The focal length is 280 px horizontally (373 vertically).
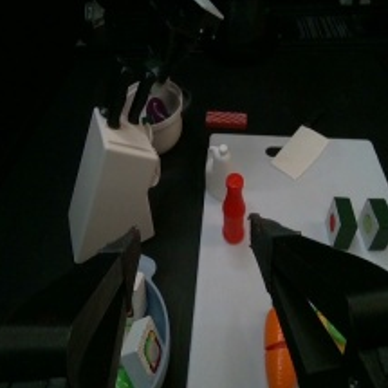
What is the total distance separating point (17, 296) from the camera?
14.60 inches

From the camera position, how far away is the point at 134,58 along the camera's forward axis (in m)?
0.70

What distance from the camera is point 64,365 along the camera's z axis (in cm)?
5.7

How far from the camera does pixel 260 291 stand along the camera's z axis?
13.56 inches

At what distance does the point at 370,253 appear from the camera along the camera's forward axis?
0.36 meters

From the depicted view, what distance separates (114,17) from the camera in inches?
31.55

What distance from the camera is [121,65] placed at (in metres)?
0.30

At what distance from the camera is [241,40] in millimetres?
641

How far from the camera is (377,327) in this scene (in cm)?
6.1

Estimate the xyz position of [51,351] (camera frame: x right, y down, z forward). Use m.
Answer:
(-0.029, 0.024, 0.057)
